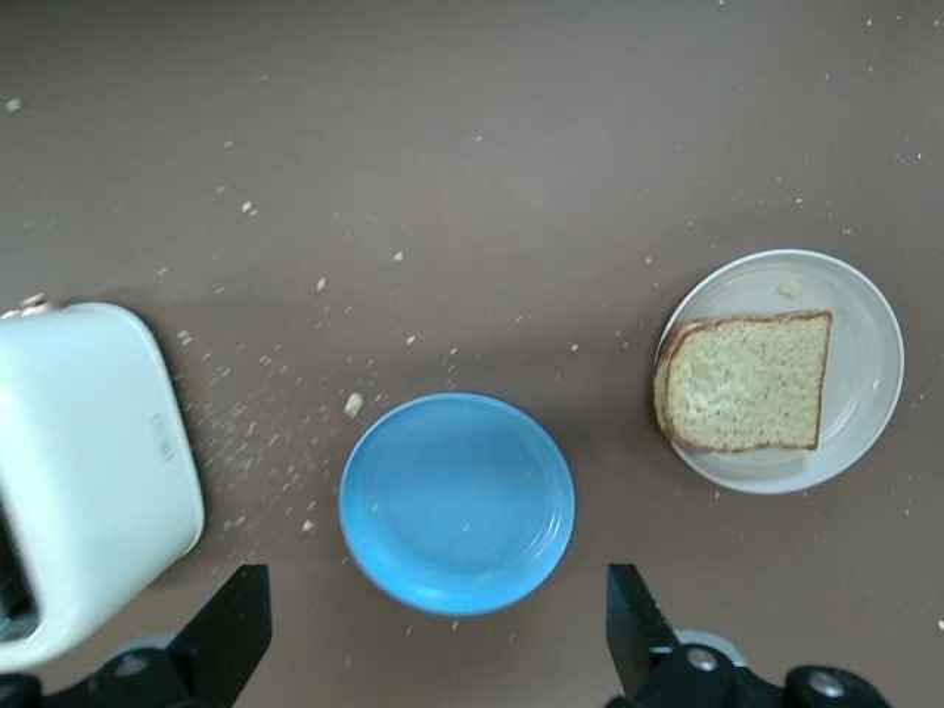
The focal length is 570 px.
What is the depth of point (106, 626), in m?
0.538
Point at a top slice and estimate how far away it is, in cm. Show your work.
Pixel: (739, 379)
Edges: (654, 386), (822, 380)
Size in the image = √((822 - 654)² + (386 - 380)²) = 168 px
Real size ≈ 13.8 cm
Depth = focal length · real size / size in the image = 570 · 13.8 / 168 = 46.8 cm
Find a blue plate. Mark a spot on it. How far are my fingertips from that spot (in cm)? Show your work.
Where the fingertips would meet: at (441, 576), depth ≈ 16.4 cm
Blue plate: at (457, 494), depth ≈ 49.8 cm
Ahead = object depth - fingertip depth = 49.8 - 16.4 = 33.4 cm
Right of the fingertips ≈ -0.6 cm
Down from the fingertips ≈ 5.5 cm
Total distance = √(ahead² + right² + down²) = √(33.4² + (-0.6)² + 5.5²) = 33.9 cm
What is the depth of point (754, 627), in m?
0.516
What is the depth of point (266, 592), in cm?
15.0
